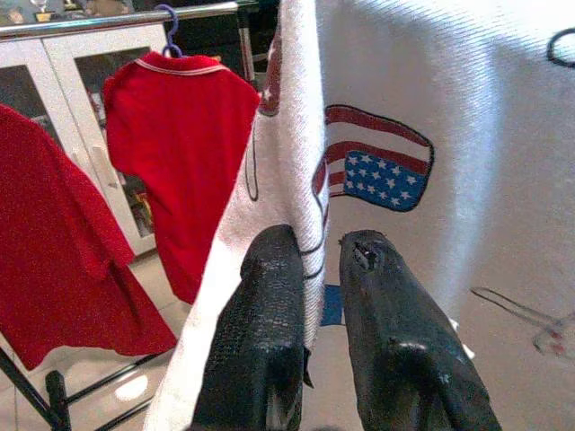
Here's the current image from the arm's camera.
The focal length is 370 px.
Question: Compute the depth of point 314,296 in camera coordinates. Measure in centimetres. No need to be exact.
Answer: Roughly 9 centimetres

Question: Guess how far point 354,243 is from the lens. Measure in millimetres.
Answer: Roughly 83 millimetres

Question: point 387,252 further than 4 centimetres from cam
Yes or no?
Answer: Yes

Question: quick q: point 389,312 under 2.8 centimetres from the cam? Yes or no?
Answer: No

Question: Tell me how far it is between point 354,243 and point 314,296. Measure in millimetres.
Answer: Roughly 16 millimetres

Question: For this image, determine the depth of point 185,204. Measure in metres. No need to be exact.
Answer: Roughly 0.85 metres

